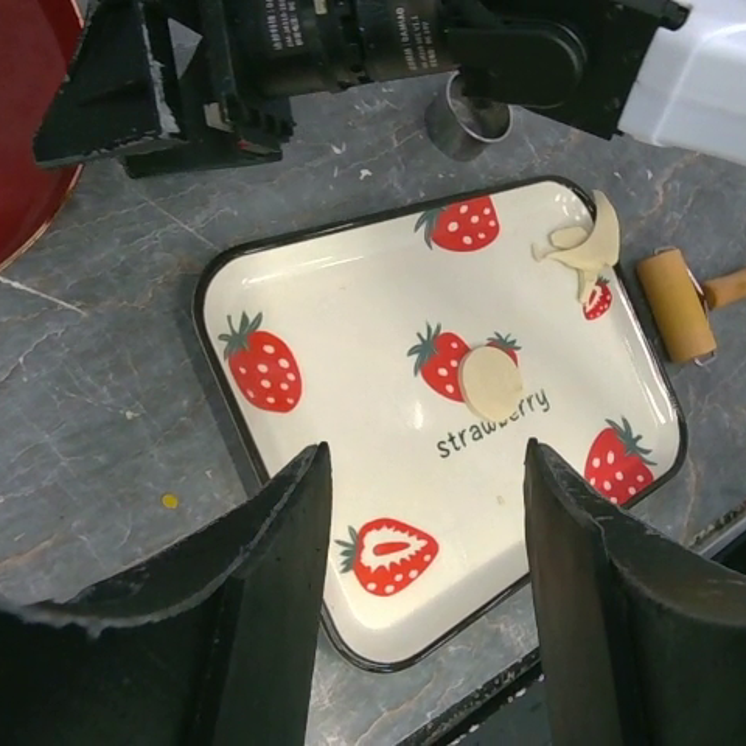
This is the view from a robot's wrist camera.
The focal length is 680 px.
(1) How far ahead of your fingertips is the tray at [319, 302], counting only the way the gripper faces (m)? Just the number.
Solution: 0.228
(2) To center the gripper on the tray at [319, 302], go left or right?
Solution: left
